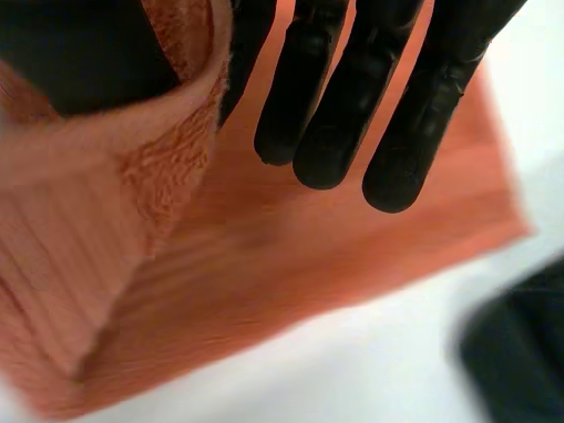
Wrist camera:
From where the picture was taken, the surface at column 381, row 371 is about 22.9cm away.
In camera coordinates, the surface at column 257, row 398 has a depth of 19.0cm.
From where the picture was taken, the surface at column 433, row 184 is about 26.9cm away.
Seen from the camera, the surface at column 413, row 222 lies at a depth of 25.6cm.
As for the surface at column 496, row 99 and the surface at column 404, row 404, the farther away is the surface at column 496, row 99.
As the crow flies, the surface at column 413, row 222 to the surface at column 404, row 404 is 9.9cm.
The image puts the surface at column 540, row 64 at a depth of 36.0cm.
